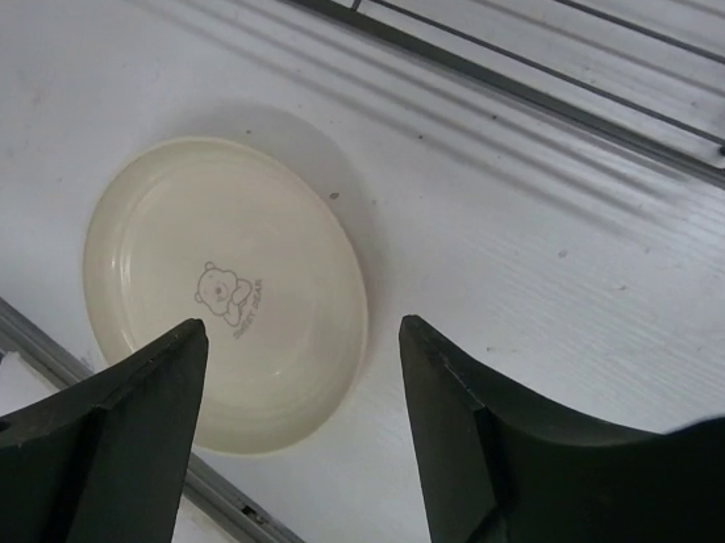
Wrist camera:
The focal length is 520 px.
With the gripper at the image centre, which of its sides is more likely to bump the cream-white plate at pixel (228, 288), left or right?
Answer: left
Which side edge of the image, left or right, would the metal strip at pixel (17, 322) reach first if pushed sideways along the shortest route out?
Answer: left
